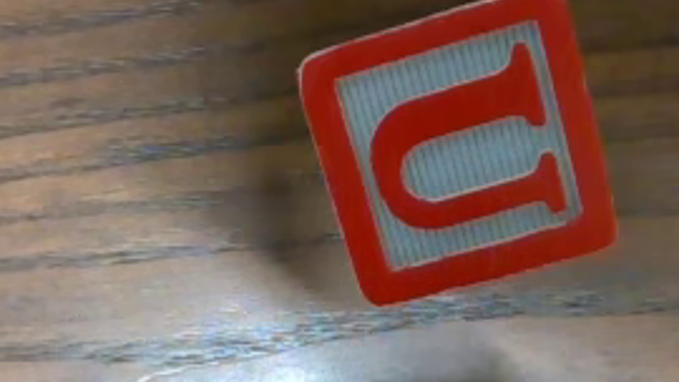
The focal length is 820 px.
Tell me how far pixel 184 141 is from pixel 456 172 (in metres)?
0.05

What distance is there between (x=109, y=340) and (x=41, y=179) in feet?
0.09

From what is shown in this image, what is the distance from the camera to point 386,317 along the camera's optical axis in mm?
125

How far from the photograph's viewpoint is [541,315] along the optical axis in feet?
0.40

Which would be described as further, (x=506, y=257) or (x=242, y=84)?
(x=242, y=84)

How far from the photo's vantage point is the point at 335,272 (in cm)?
12.4

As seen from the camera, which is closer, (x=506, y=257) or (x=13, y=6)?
(x=506, y=257)

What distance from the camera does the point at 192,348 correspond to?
0.13 metres

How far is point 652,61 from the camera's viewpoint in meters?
0.12

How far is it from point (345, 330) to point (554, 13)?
0.06 m

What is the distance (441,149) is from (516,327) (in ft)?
0.15

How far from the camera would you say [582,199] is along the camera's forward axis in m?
0.09

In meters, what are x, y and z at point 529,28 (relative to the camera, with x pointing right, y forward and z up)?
(0.020, 0.088, 0.017)

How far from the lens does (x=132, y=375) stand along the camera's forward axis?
0.13 meters

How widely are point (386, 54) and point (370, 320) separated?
50 millimetres

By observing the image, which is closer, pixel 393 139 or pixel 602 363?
pixel 393 139

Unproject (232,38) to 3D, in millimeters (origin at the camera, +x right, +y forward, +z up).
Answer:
(-15, 120, 22)

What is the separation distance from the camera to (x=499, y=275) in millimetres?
92

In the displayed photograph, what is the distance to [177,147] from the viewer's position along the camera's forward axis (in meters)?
0.12

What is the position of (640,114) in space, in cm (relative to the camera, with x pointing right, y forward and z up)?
(4.3, 11.8, 1.1)

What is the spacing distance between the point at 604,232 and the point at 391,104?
28mm
